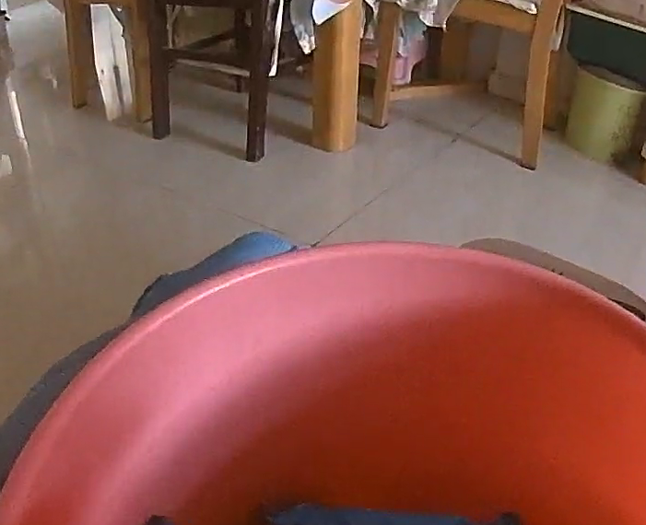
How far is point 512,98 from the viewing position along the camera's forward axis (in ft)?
5.69

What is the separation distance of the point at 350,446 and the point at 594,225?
3.789ft

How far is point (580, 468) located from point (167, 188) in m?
1.17

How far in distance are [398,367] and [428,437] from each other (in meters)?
0.04

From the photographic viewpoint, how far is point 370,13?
1325 mm

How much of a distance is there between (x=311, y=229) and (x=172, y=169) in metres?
0.42

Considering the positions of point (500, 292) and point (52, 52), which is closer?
point (500, 292)

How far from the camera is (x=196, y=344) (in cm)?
16.3

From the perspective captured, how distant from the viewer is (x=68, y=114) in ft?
5.40

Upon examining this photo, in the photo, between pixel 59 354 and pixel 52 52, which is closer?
pixel 59 354

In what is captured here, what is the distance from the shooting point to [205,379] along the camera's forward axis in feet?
0.56

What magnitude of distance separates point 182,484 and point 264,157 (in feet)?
3.97

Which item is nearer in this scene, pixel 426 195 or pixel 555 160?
pixel 426 195

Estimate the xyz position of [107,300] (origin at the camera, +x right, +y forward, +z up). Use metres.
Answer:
(-0.378, 0.949, -0.056)

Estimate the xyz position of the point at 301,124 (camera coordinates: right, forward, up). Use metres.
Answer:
(-0.057, 1.487, 0.370)

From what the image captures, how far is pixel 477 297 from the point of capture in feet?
0.61

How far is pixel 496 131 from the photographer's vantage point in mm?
1523

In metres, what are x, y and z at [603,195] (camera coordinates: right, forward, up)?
(0.692, 1.299, 0.194)

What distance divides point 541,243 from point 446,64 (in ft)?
3.08

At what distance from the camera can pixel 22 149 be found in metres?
1.47

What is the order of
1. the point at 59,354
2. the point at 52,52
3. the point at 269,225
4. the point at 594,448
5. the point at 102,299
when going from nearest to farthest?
the point at 594,448 → the point at 59,354 → the point at 102,299 → the point at 269,225 → the point at 52,52

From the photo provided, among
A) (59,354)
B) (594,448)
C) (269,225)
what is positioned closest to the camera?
(594,448)

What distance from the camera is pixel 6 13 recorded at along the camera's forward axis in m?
2.75
